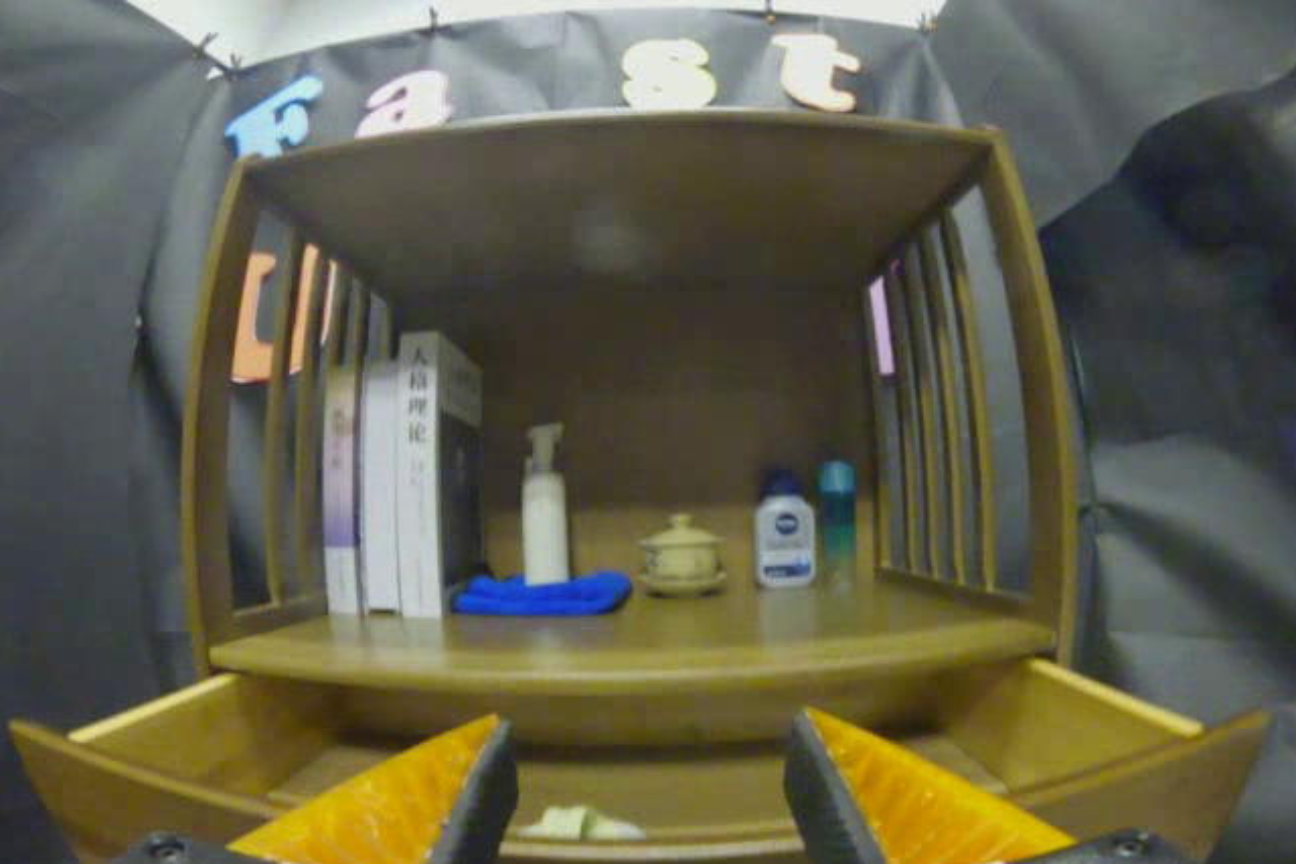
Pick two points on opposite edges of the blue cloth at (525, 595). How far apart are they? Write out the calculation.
Actual size ≈ 15.1 cm
Edge pixels: (454, 598), (630, 592)
Size in the image = √((630 − 454)² + (598 − 592)²) = 176 px
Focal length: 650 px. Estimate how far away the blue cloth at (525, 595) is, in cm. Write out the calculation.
Distance from the camera = focal length × actual size / size in the image = 650 × 15.1 / 176 = 55.8 cm
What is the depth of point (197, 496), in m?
0.33
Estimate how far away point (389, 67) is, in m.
1.26
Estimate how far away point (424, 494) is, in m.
0.51
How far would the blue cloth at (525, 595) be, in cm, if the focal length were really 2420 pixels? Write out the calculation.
Distance from the camera = focal length × actual size / size in the image = 2420 × 15.1 / 176 = 207.6 cm
